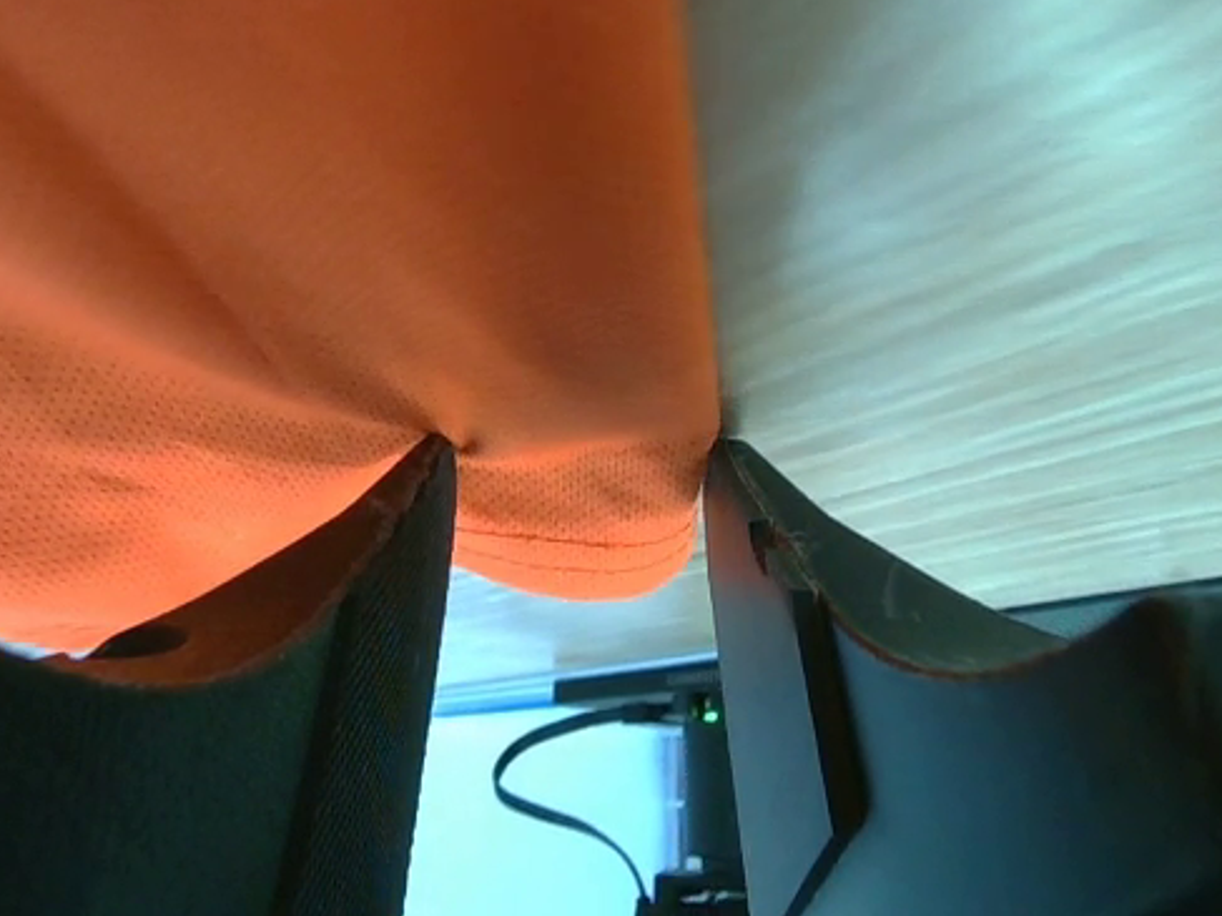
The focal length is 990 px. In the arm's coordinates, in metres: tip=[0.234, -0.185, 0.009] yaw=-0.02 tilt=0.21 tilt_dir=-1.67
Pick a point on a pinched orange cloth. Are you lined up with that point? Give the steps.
Pinched orange cloth: pixel (247, 114)
Spot straight below the gripper: (587, 447)
Gap right in the image ≈ -0.028 m
Gap up in the image ≈ 0.076 m
Image right, in the arm's axes = (cos(yaw), sin(yaw)) = (cos(-0.02), sin(-0.02)) = (1.000, -0.020)
Image up, in the arm's axes = (-sin(yaw), cos(yaw)) = (0.020, 1.000)
Move = gap right × image right + gap up × image up = -0.028 × (1.000, -0.020) + 0.076 × (0.020, 1.000) = (-0.026, 0.077) m
New position = tip + move = (0.234, -0.185) + (-0.026, 0.077) = (0.208, -0.108) m
Distance to move = √((-0.026)² + 0.077²) = 0.081 m
Lined up (within 0.02 m)? 0.081 ≥ 0.02, so no
